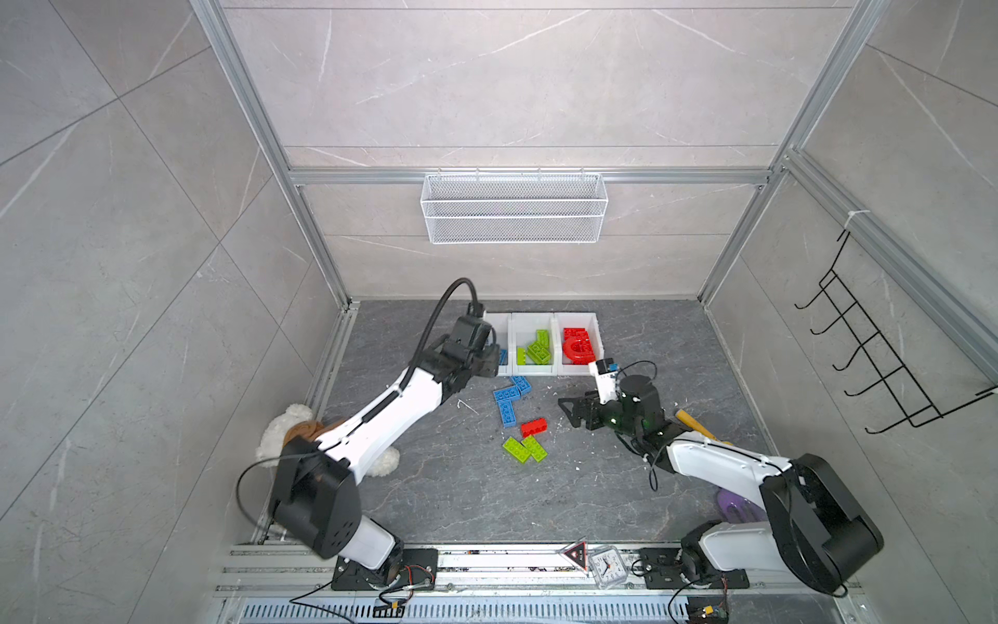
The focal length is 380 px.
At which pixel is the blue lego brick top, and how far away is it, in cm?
(524, 385), 100.6 cm
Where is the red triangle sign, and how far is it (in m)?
(580, 550), 0.769 m
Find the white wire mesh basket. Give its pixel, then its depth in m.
(573, 213), 0.899 m
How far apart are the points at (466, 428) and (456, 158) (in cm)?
66.0
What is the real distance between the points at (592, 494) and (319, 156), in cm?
101.9
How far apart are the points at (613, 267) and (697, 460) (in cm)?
71.4
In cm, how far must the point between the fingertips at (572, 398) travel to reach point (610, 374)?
13.3
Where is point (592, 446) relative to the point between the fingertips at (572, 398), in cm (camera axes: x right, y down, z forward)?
5.4, 12.3, 3.1
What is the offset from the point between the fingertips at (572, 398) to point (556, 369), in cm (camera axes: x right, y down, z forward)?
-2.0, -5.4, 12.8
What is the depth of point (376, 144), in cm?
88.9
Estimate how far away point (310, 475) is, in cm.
48.1
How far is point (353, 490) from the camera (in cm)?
43.5
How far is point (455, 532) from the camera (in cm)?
79.8
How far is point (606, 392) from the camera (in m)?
0.795
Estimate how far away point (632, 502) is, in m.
0.838
